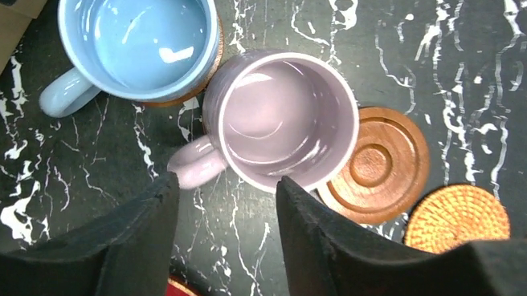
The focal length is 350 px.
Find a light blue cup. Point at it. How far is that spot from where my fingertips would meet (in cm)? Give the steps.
Where the fingertips would meet: at (226, 179), depth ~ 14.9 cm
Light blue cup: at (138, 19), depth ~ 27.8 cm
Ahead = object depth - fingertip depth = 27.8 - 14.9 = 12.9 cm
Right of the fingertips ~ -7.2 cm
Down from the fingertips ~ -11.3 cm
Total distance = sqrt(ahead**2 + right**2 + down**2) = sqrt(12.9**2 + (-7.2)**2 + (-11.3)**2) = 18.6 cm
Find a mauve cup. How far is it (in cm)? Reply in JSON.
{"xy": [283, 118], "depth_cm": 29.7}
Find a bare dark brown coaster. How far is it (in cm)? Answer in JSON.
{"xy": [379, 176], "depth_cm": 32.1}
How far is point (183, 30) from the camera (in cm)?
28.5
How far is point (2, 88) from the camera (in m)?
0.291
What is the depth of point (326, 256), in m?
0.071
